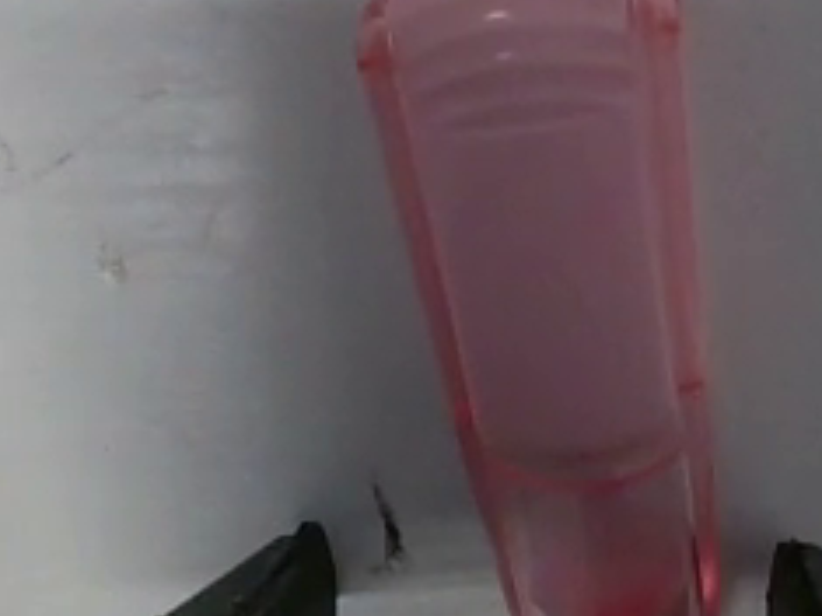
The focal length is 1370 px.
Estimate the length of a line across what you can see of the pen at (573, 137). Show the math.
Real span: about 2.7 cm
Endpoints: (385, 151), (685, 130)
Apparent span = sqrt((685 - 385)^2 + (151 - 130)^2) = 301 px
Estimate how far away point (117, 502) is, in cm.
14.7
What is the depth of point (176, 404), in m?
0.140
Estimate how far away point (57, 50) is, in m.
0.121
